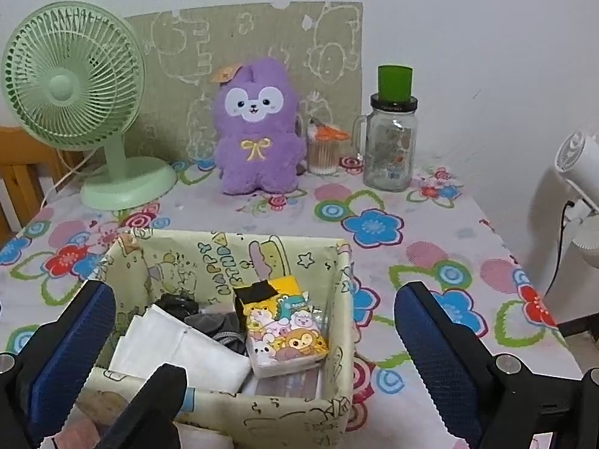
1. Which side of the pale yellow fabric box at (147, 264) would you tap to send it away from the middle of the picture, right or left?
right
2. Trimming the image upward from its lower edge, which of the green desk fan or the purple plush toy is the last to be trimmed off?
the green desk fan
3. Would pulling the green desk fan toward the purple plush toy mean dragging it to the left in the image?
no
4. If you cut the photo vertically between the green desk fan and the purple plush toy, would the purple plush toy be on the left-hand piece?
no
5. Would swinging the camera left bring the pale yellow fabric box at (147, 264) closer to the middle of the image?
yes
